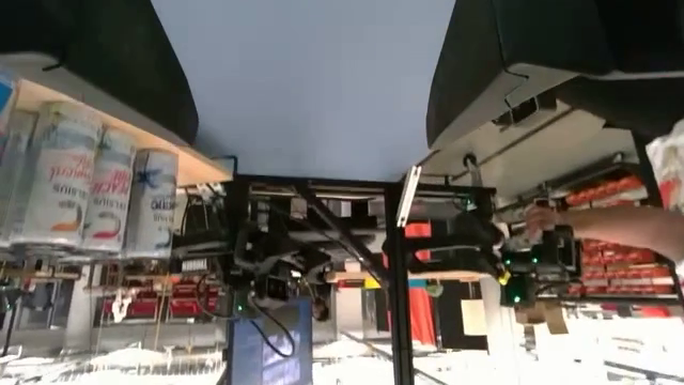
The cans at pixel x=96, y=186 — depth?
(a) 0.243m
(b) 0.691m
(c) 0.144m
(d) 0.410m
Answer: (d) 0.410m
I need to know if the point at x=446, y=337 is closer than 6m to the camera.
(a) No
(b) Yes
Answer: (b) Yes
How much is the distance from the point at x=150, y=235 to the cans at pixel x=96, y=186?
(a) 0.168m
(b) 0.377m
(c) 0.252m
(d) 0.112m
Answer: (d) 0.112m
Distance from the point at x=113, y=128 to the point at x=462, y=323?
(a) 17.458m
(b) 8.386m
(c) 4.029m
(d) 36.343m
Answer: (c) 4.029m
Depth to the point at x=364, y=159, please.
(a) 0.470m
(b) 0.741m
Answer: (b) 0.741m
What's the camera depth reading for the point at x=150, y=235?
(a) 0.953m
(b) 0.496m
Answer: (b) 0.496m
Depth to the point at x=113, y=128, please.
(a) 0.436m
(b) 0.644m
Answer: (a) 0.436m
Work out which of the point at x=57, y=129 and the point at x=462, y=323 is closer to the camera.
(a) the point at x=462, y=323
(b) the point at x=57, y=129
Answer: (b) the point at x=57, y=129
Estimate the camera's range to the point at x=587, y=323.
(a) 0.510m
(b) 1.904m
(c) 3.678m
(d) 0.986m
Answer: (c) 3.678m
